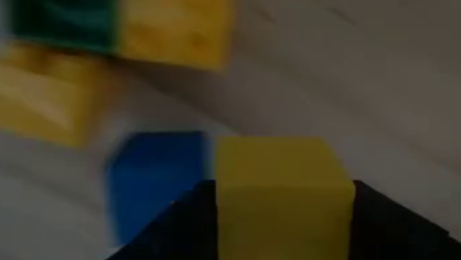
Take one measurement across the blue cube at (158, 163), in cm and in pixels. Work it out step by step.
Physical size ~ 4.0 cm
Edges: (108, 205), (198, 131)
Apparent size = sqrt((198 - 108)**2 + (205 - 131)**2) = 117 px
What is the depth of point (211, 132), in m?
0.159
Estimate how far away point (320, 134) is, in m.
0.159
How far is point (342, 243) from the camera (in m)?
0.099
